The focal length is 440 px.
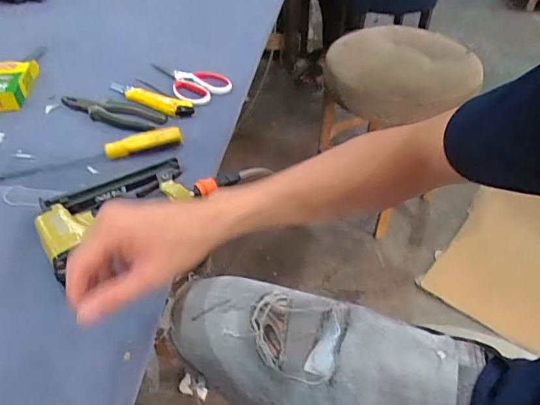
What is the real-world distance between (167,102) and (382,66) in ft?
2.553

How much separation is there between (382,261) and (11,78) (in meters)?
1.128

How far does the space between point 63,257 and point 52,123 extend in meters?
0.384

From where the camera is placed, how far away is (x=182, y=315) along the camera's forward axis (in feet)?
1.778

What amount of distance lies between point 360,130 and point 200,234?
1504 mm

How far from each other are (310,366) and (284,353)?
0.033 m

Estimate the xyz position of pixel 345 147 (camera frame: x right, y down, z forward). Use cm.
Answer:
(7.7, -5.6, 45.2)

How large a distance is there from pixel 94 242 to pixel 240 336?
22.4cm

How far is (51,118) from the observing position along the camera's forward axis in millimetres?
753

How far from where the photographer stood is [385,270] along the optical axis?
4.731ft

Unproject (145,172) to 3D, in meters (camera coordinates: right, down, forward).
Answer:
(-0.164, -0.039, 0.585)

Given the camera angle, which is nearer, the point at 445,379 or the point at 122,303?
the point at 122,303

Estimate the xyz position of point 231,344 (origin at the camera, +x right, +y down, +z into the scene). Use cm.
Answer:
(-4.4, 16.3, 51.1)

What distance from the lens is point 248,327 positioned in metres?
0.507

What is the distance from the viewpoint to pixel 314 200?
1.372 ft

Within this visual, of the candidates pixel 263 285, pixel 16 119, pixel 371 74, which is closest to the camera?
pixel 263 285

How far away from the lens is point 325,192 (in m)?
0.423

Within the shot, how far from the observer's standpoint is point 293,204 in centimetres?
41.0

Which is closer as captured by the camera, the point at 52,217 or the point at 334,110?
the point at 52,217

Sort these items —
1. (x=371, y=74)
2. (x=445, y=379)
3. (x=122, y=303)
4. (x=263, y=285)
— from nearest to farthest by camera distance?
1. (x=122, y=303)
2. (x=445, y=379)
3. (x=263, y=285)
4. (x=371, y=74)

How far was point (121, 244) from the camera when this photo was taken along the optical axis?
13.49 inches

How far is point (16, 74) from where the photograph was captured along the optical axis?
79.0 centimetres
